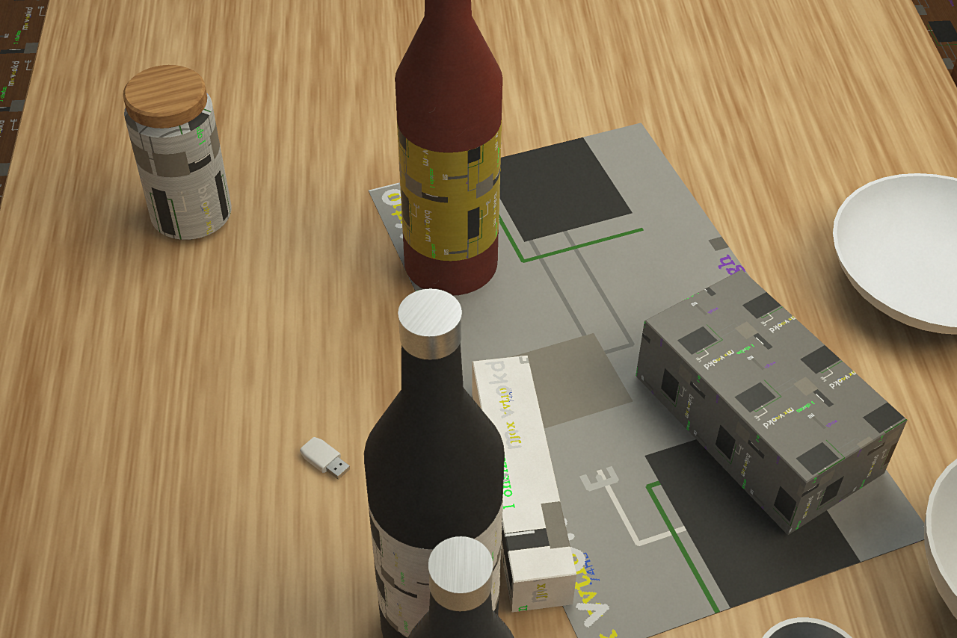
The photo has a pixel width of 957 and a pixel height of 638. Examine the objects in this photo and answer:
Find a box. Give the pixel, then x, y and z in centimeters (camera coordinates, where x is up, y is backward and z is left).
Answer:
(526, 488), at (-11.3, -85.0, -3.2)

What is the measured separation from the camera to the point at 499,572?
770mm

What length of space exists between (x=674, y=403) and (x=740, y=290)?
9.5 cm

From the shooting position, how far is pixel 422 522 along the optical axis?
2.213ft

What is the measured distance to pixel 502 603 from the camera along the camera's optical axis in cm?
84.0

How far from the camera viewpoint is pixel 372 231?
3.498ft

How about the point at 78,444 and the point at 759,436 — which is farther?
the point at 78,444

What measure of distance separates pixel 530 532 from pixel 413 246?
0.879 feet

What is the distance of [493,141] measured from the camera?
3.019 ft

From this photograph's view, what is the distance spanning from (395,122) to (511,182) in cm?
13.0

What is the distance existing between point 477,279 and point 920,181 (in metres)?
0.376

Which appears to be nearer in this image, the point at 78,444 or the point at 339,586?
the point at 339,586

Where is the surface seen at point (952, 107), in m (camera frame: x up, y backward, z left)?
(0.194, -1.178, -0.436)

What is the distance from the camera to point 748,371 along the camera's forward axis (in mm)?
886

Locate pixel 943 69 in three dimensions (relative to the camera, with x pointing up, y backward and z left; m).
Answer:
(0.236, -1.215, -0.440)

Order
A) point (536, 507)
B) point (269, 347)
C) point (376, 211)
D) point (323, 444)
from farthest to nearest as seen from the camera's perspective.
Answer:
point (376, 211)
point (269, 347)
point (323, 444)
point (536, 507)

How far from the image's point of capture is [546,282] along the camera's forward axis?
3.371 feet

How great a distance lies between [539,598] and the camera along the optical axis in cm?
82.5

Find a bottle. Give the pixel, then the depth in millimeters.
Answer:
[430,465], 654 millimeters
